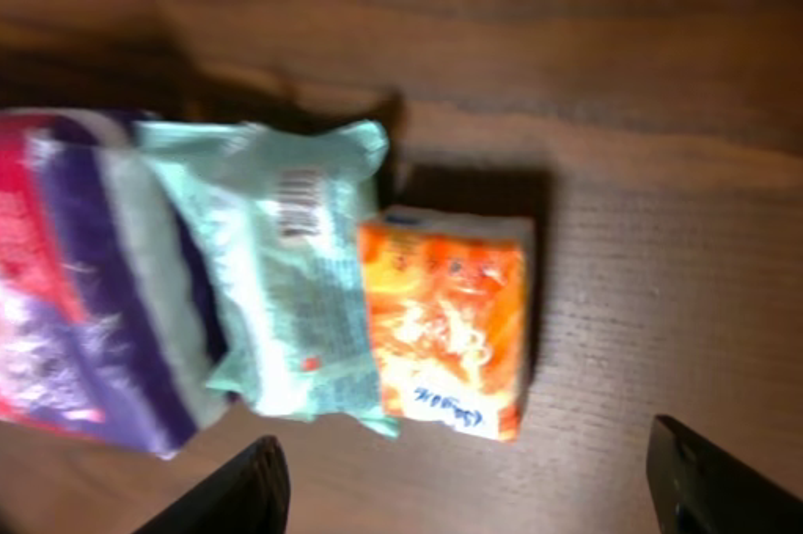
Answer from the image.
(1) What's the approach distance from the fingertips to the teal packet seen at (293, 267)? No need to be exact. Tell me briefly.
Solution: Still 79 mm.
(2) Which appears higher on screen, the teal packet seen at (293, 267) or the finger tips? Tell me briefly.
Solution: The teal packet seen at (293, 267) is higher in the photo.
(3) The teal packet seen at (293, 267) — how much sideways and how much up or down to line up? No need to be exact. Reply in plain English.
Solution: 52 mm to the left and 7 mm up to line up with the teal packet seen at (293, 267).
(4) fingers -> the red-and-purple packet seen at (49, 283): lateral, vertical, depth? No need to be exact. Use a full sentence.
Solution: That's 132 mm to the left, 2 mm up and 77 mm forward.
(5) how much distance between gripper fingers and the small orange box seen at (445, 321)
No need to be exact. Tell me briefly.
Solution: Looks like 61 mm.
